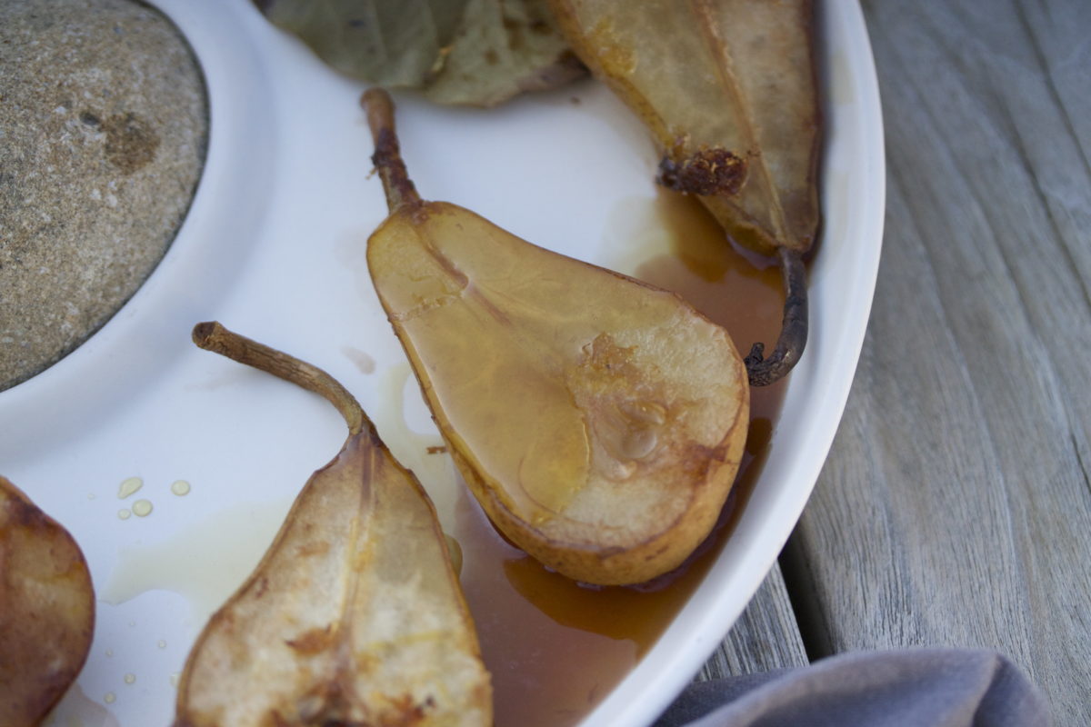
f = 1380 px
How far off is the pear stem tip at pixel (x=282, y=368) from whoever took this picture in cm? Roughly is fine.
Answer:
29 cm
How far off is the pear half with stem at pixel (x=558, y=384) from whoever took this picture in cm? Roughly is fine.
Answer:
26 cm
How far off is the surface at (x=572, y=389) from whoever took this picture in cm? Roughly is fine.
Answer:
26 cm
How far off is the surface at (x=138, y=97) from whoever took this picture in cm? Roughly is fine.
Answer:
30 cm
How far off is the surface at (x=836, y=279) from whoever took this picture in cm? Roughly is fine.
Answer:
29 cm
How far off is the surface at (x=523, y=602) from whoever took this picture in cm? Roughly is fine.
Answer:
27 cm
